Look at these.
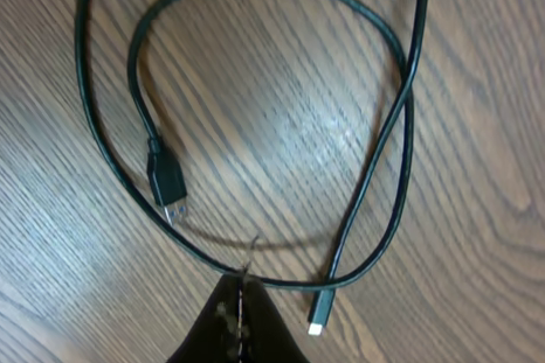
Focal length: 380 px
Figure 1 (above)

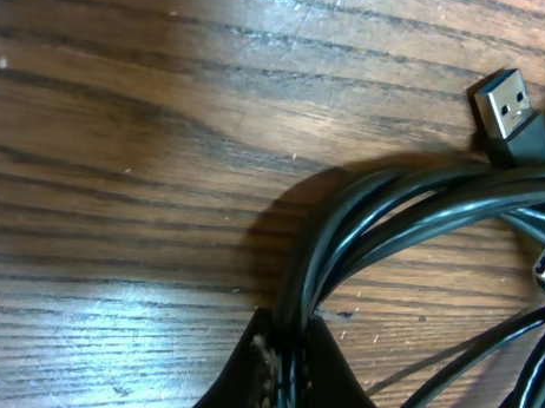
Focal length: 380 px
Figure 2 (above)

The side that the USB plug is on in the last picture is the right.
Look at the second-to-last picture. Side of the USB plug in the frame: left.
